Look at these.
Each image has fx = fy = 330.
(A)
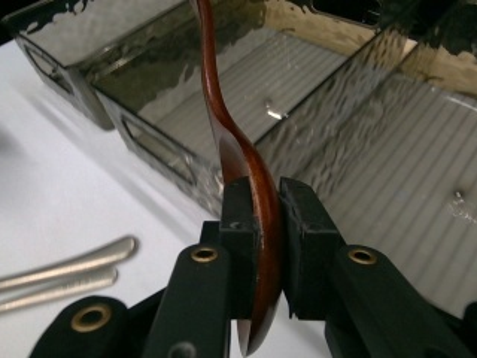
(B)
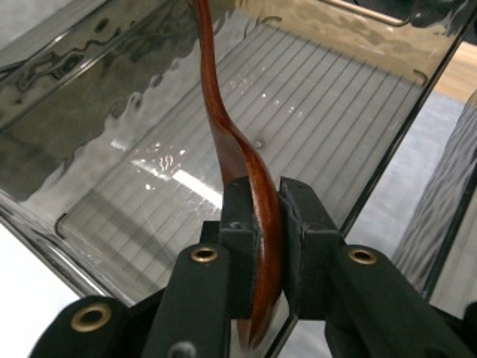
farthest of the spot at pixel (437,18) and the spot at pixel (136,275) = the spot at pixel (437,18)
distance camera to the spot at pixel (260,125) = 0.234 metres
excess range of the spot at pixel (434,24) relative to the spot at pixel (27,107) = 0.046 metres
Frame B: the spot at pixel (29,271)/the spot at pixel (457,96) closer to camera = the spot at pixel (29,271)
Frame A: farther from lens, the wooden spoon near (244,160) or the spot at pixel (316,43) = the spot at pixel (316,43)
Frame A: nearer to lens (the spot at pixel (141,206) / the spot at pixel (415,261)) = the spot at pixel (415,261)
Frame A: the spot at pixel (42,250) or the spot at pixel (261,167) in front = the spot at pixel (261,167)
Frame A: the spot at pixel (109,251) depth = 0.243 metres
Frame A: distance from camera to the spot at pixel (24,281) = 0.236 metres
